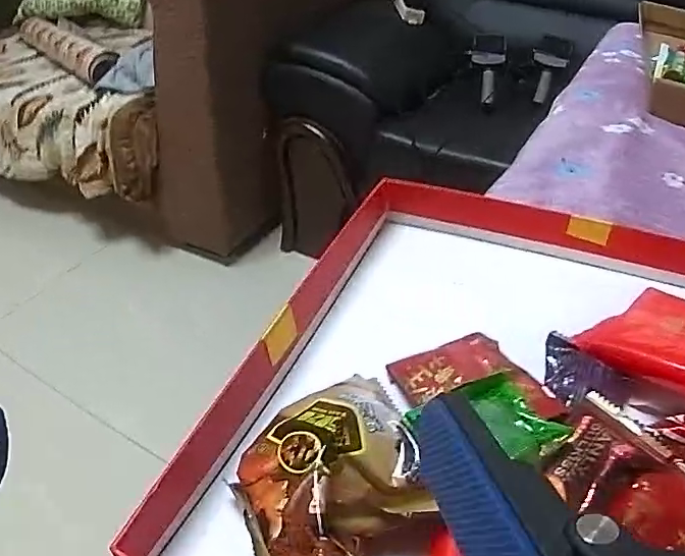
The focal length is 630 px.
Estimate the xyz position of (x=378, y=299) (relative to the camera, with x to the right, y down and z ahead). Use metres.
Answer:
(0.019, 0.011, 0.322)

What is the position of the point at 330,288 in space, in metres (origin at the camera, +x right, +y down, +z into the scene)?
(-0.006, 0.005, 0.316)

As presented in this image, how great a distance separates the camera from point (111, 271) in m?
1.62

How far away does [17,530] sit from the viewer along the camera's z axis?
0.98 m

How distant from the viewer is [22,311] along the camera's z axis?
1482mm

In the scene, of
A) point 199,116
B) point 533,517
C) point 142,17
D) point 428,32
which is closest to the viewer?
point 533,517

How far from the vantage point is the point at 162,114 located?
1.41 meters

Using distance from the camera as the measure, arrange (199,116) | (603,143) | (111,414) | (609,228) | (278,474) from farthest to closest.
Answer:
1. (199,116)
2. (111,414)
3. (603,143)
4. (609,228)
5. (278,474)

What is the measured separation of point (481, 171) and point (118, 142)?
881 mm

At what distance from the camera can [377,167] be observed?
138.4 centimetres

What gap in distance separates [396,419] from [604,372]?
0.10 metres

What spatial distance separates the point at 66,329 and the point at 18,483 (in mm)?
463

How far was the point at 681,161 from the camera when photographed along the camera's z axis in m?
0.45

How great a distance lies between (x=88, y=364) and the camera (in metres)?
1.34

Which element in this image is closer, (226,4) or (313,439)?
(313,439)

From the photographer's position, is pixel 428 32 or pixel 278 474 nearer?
pixel 278 474

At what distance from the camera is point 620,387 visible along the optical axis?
24.3 centimetres

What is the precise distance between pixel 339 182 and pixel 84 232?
0.82 meters

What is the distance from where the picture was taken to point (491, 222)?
1.168 feet

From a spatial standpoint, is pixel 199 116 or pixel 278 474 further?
pixel 199 116

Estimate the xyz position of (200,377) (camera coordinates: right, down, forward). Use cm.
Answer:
(-30.0, 21.5, 131.7)

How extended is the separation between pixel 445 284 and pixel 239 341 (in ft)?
3.67

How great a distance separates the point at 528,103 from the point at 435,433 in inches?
56.67
